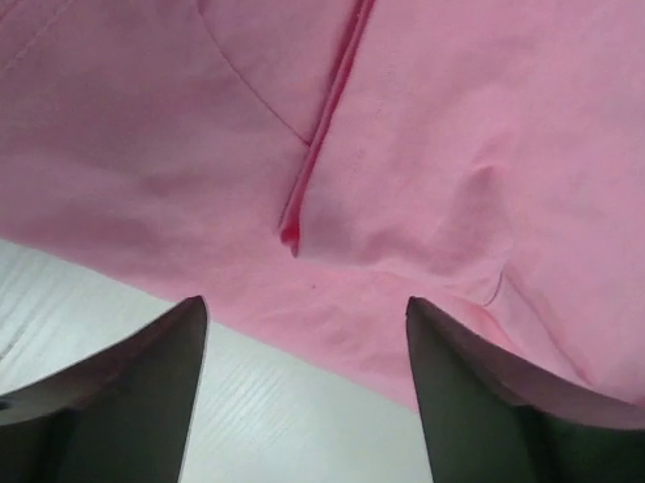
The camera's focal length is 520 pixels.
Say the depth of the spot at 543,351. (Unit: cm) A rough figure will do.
approximately 30 cm
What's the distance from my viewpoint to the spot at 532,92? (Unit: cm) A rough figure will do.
approximately 19 cm
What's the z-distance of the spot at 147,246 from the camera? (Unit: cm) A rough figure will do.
approximately 16 cm
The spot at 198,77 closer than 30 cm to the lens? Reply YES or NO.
YES
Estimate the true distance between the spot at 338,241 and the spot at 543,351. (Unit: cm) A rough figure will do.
approximately 18 cm
